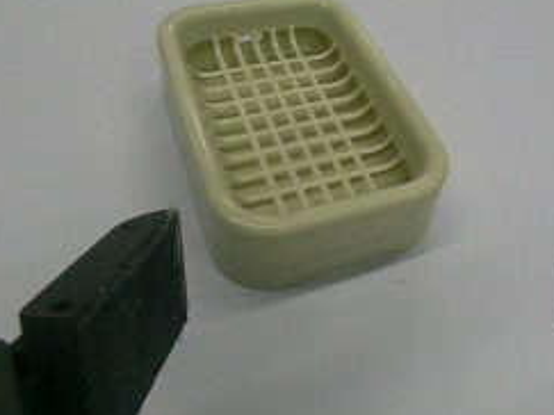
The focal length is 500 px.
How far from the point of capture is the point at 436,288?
0.568 ft

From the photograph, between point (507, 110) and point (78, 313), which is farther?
point (507, 110)

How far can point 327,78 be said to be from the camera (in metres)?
0.216

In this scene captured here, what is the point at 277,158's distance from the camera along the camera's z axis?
0.189 m

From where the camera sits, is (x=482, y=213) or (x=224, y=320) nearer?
(x=224, y=320)

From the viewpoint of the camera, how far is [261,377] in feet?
0.507

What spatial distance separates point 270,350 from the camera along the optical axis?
16.0 cm

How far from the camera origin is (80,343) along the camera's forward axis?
2.64 inches

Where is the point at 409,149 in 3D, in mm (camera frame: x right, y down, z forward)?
(49, -21, 178)

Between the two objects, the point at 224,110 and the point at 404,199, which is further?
the point at 224,110

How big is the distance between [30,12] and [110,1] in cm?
3.9

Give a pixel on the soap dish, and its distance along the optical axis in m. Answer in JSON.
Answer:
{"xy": [297, 133], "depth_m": 0.192}

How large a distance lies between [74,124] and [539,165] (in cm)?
20.1

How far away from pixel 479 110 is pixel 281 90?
0.096 meters

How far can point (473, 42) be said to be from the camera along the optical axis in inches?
10.25

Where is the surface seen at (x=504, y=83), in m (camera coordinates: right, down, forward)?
(0.116, -0.063, 0.242)

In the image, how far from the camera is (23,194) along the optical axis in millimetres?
193

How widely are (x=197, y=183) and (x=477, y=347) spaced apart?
110 millimetres
